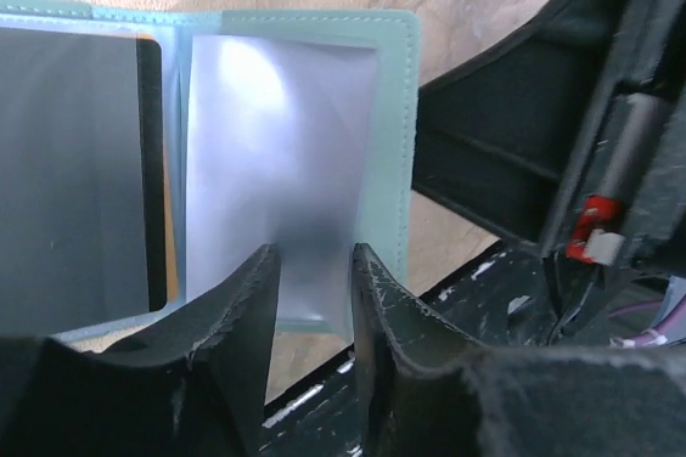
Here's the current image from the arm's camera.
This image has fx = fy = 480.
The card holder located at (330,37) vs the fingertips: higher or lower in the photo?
higher
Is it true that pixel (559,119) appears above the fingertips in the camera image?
yes
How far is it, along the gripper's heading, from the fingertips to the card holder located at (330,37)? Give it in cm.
3.9
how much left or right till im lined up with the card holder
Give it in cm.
right 0.5
